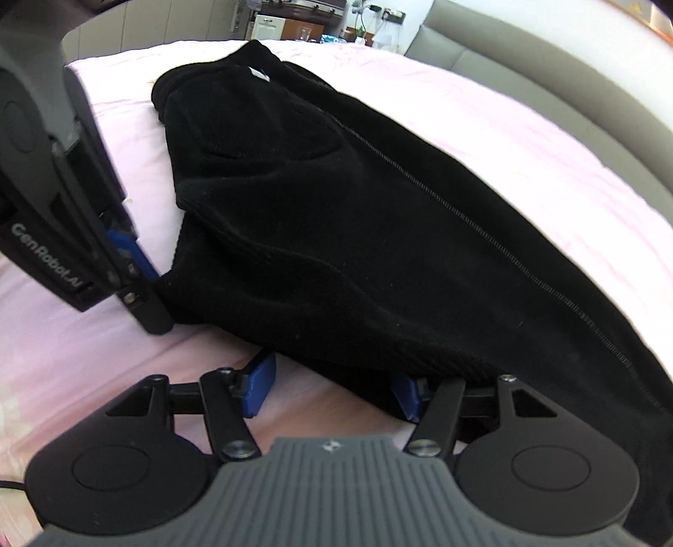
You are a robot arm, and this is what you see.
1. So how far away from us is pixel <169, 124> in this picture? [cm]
Its depth is about 22.1 cm.
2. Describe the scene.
A black garment lies on a bed with pale pink bedding, and a grey padded headboard runs behind it. A gripper with black jaws and blue pads is at the bottom of the view, and another gripper at the left is touching the fabric. Cabinets and some small items are visible in the background.
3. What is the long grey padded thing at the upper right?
It is the headboard of a bed.
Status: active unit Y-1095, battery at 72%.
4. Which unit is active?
The active unit is Y-1095.
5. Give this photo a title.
Robot Grippers Handling Clothing in a Bedroom
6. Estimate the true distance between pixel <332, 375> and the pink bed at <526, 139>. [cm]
~69.8 cm
